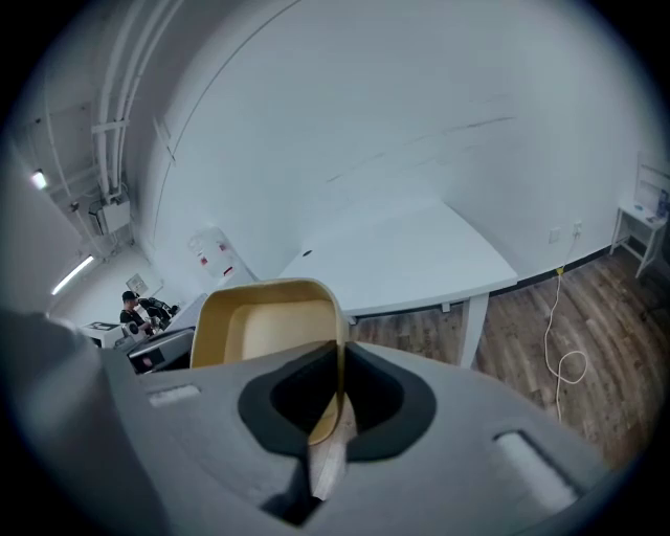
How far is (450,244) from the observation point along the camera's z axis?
16.43 inches

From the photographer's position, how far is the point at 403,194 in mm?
737

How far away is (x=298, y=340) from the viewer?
0.14m

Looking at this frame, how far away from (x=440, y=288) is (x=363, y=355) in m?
0.32

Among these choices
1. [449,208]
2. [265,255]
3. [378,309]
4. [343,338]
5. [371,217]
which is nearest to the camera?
[343,338]

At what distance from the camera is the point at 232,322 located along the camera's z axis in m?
0.16

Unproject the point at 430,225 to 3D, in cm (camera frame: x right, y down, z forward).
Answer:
(36.6, -15.6, 55.7)

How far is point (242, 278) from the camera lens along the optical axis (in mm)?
1375

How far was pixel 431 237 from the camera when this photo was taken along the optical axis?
49.6 centimetres

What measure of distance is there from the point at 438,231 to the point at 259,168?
1.05m

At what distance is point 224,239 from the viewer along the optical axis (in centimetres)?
129.8

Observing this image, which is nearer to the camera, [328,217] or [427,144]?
[427,144]

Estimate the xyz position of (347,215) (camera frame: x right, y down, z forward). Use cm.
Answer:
(5.8, -29.0, 88.6)

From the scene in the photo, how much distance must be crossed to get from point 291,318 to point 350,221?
0.83 metres

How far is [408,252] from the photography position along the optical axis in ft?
1.61

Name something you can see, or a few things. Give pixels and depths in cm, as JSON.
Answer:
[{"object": "container", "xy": [266, 327], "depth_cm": 15.1}]

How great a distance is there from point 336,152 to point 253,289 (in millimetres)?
830

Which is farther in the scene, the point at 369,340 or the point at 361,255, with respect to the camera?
the point at 369,340
